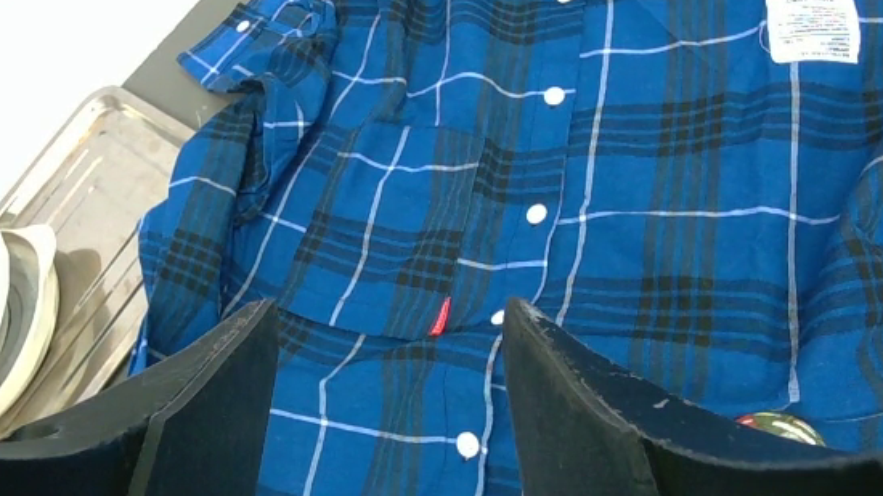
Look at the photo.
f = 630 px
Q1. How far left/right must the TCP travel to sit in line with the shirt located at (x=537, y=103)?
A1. Right by 9.8 cm

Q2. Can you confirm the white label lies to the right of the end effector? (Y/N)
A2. Y

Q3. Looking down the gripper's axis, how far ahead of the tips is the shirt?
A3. 25.1 cm

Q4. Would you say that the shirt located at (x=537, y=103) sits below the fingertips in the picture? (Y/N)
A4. N

